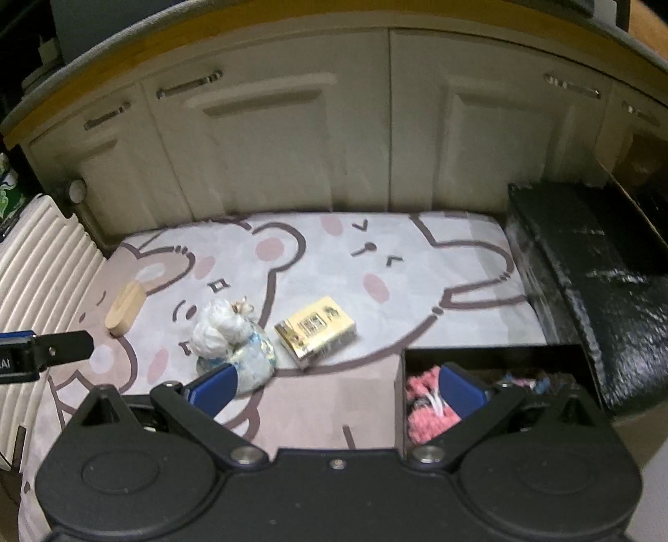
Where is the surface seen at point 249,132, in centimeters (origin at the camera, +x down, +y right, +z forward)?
(-22.6, -13.1, 39.1)

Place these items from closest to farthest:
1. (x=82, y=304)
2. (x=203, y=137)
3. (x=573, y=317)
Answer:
(x=573, y=317)
(x=203, y=137)
(x=82, y=304)

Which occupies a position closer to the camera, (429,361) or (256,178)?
(429,361)

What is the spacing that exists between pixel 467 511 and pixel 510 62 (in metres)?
0.452

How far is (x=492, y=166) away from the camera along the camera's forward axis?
410mm

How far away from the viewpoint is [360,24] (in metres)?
0.260

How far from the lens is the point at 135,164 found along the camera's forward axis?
16.46 inches

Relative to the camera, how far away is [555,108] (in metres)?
0.312

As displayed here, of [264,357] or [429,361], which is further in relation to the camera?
[264,357]

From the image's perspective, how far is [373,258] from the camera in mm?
430

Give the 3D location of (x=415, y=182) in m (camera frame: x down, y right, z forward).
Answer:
(-0.167, 0.115, 0.450)

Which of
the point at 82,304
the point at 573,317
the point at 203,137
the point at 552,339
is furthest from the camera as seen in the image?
the point at 82,304

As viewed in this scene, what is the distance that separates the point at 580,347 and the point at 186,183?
597mm

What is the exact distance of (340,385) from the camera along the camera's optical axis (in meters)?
0.314

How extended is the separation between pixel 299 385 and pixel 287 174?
0.310 metres

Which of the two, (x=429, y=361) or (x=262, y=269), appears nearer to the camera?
(x=429, y=361)

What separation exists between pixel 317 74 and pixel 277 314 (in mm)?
311

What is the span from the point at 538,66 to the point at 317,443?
0.528 metres

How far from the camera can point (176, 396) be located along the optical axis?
7.5cm

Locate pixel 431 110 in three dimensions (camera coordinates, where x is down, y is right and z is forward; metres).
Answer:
(-0.241, 0.121, 0.354)

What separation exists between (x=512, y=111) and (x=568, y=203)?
157mm

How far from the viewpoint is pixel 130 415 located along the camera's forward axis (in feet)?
0.206

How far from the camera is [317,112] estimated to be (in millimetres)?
368
